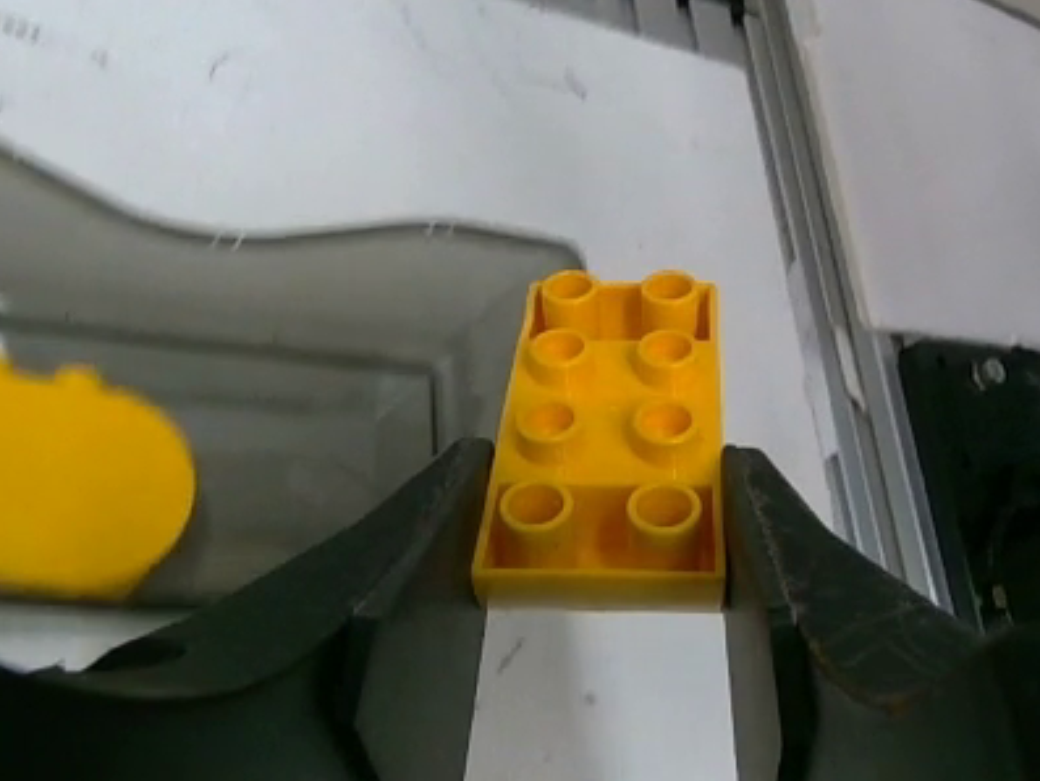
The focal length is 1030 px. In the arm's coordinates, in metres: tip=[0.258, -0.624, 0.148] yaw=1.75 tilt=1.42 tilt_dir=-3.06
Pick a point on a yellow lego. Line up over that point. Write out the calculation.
Yellow lego: at (601, 514)
Spot straight below the gripper: (606, 468)
Gap right in the picture: about -0.004 m
Gap up in the picture: about -0.010 m
Picture right, in the arm's axes = (cos(yaw), sin(yaw)) = (cos(1.75), sin(1.75)) = (-0.178, 0.984)
Picture up, in the arm's axes = (-sin(yaw), cos(yaw)) = (-0.984, -0.178)
Move = gap right * picture right + gap up * picture up = -0.004 * (-0.178, 0.984) + (-0.010) * (-0.984, -0.178) = (0.011, -0.002) m
New position = tip + move = (0.258, -0.624) + (0.011, -0.002) = (0.269, -0.626) m
Length of the move = sqrt(0.011^2 + (-0.002)^2) = 0.011 m
Lined up before moving (within 0.02 m)? 0.011 < 0.02, so yes
